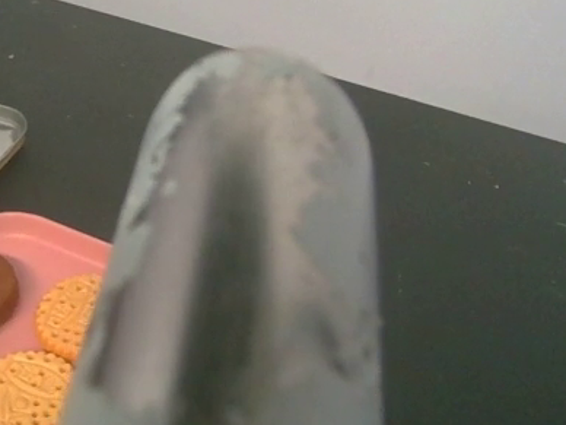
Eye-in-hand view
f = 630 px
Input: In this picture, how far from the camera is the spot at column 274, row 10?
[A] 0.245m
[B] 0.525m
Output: [B]
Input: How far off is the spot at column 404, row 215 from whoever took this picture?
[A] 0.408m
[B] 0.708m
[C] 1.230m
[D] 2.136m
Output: [A]
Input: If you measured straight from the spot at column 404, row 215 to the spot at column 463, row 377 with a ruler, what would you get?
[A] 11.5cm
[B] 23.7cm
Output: [A]
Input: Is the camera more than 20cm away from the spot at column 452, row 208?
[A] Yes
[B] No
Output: [A]
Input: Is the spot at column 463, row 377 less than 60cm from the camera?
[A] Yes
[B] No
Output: [A]
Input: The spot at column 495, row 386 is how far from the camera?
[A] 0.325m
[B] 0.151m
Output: [A]
